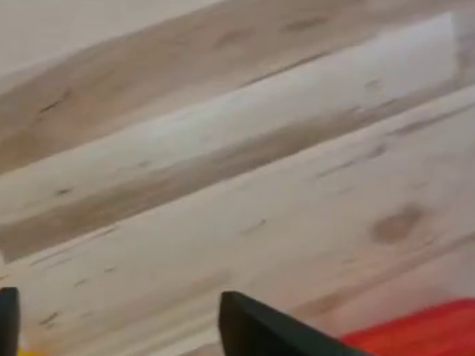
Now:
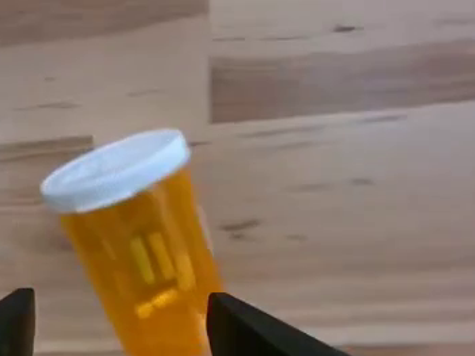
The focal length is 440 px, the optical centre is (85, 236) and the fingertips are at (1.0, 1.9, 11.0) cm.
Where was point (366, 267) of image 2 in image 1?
[132, 319]
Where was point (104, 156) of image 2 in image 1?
out of view
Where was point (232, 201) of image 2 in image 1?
[39, 304]
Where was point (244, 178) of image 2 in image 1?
[39, 289]
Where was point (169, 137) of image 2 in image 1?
out of view
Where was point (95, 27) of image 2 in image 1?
out of view
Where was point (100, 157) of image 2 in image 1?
out of view
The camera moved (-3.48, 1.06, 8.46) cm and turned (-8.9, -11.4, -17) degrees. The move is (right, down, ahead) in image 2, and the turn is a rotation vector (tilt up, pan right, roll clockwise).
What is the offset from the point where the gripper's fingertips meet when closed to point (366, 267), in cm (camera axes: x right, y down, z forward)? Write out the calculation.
Match in image 1: (132, 319)
Lens distortion: small
Without the rotation = (132, 319) rotated by (8.9, 11.4, 17) degrees = (204, 276)
Disparity in x = 204 - 366 = -162 px
Pixels from centre = 204 - 85 = 119 px
Depth = (focal length * move right - pixels from centre * move ahead) / disparity = (440 * (-3.48) - 119 * 8.46) / (-162) = (-1531.2 - 1006.74) / (-162) = -2537.94 / (-162) = 15.7 cm
Right of the camera = (x - centre x) * depth / focal length = (366 - 85) * 15.7 / 440 = 10.0 cm
Down from the camera = (y - centre y) * depth / focal length = (267 - 236) * 15.7 / 440 = 1.1 cm
From the fingertips = (right, down, depth) - fingertips = (10.0, 1.1, 15.7) - (1.0, 1.9, 11.0) = (9.0, -0.8, 4.7) cm
Would the fingertips close on that exact spot? no
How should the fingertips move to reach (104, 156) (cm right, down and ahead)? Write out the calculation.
Match in image 1: out of view, so can't triangulate
Depth ≈ 14.2 cm
Right of the camera = (x - centre x) * depth / focal length = (104 - 85) * 14.2 / 440 = 0.6 cm
Down from the camera = (y - centre y) * depth / focal length = (156 - 236) * 14.2 / 440 = -2.6 cm
From the fingertips = (right, down, depth) - fingertips = (0.6, -2.6, 14.2) - (1.0, 1.9, 11.0) = (-0.4, -4.5, 3.2) cm
Would the fingertips close on that exact spot? no
